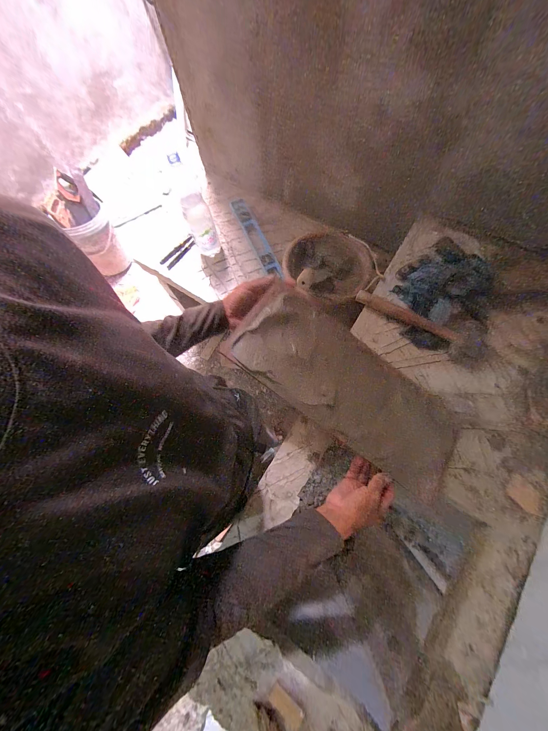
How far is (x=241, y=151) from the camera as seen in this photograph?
945 millimetres

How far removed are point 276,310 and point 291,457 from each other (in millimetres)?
310

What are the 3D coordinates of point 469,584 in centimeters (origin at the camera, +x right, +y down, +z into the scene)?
(37.6, 42.1, 48.3)

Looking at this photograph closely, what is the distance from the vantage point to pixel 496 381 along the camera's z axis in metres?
0.566

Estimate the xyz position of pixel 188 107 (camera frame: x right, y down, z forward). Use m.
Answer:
(-0.311, -0.936, 0.909)

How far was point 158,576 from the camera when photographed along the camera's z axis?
0.951 feet

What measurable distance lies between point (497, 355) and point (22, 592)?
85.2cm

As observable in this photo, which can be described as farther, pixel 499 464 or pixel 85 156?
pixel 85 156

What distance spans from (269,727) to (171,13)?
1.614 m

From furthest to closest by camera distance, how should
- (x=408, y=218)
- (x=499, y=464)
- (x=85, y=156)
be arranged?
(x=85, y=156) > (x=408, y=218) > (x=499, y=464)

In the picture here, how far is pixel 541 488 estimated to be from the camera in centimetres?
49.3

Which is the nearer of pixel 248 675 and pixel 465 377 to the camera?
pixel 248 675

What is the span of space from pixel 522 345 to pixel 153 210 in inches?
102.83

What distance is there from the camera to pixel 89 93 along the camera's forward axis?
71.12 inches

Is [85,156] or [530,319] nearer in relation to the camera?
[530,319]

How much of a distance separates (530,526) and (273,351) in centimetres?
59.3

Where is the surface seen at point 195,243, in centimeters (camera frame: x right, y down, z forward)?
(-29.2, -45.4, 93.3)

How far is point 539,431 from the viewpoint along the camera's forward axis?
528 millimetres

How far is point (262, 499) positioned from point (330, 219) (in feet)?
3.088

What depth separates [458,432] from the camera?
1.761 ft

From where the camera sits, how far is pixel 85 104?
5.825ft

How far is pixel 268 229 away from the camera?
3.293 ft

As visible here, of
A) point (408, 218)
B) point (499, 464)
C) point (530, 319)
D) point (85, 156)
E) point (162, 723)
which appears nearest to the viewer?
point (499, 464)
